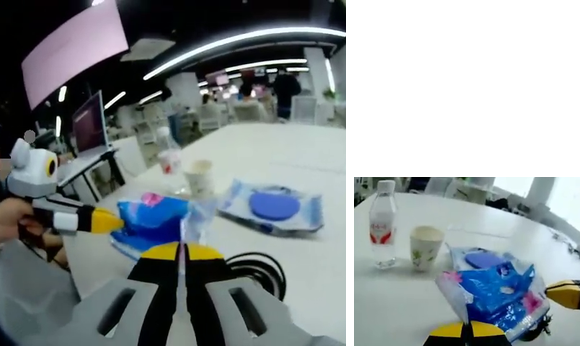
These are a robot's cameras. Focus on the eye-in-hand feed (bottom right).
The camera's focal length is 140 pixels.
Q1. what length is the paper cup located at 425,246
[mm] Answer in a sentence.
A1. Based on the photo, the length of the paper cup located at 425,246 is estimated at 96 mm.

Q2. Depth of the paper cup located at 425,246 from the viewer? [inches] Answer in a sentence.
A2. The estimated depth of the paper cup located at 425,246 from the camera is 10.0 in.

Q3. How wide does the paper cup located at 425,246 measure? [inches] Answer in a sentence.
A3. The real width of the paper cup located at 425,246 is roughly 2.3 in.

